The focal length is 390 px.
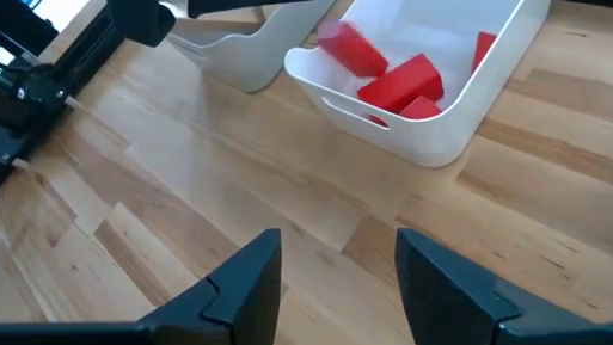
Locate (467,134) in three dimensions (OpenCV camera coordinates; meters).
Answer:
(0.119, -0.028, 0.286)

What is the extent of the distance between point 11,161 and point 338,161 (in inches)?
18.11

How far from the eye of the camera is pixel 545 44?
312mm

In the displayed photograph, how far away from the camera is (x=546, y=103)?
29.1 cm

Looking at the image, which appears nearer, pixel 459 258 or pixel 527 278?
pixel 459 258

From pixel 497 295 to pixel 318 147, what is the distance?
0.293 metres

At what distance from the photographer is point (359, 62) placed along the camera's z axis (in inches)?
13.06

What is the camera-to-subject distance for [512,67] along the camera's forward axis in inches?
11.85

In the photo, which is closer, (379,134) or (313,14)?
(379,134)

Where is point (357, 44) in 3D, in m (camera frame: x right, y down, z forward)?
(0.042, -0.105, 0.320)

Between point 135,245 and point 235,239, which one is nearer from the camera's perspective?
point 235,239

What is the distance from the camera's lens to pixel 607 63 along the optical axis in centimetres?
28.6

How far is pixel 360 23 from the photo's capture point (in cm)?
35.0

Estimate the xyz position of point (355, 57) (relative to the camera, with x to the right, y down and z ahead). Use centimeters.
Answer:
(4.1, -9.6, 32.7)

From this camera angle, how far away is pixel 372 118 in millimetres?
307

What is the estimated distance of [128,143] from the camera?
466 millimetres

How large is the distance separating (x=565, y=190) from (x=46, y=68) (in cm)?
65.6

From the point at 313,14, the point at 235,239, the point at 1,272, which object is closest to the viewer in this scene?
the point at 235,239

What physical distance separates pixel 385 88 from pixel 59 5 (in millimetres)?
3255

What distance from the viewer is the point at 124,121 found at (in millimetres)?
490

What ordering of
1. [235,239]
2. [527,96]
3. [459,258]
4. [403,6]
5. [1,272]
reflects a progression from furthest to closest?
[1,272] > [403,6] > [235,239] > [527,96] > [459,258]

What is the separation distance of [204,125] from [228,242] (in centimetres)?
14.6

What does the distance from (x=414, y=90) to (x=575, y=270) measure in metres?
0.167
